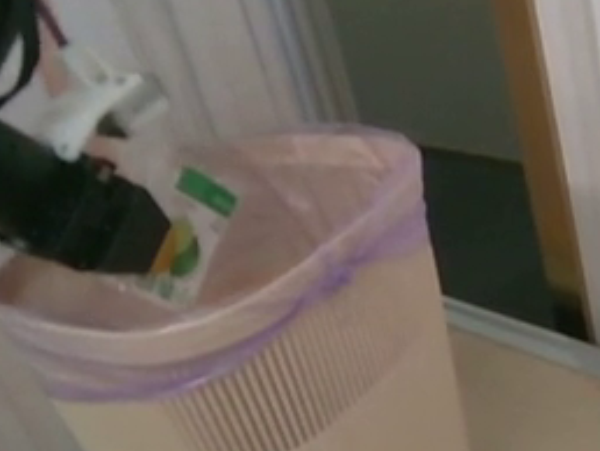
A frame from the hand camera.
The depth at the spot at (515, 449) is 76 cm.
The estimated depth of the spot at (266, 147) from the camera is 72 cm.
The direct distance between the spot at (515, 449) and the spot at (289, 256) works out to 25 cm.
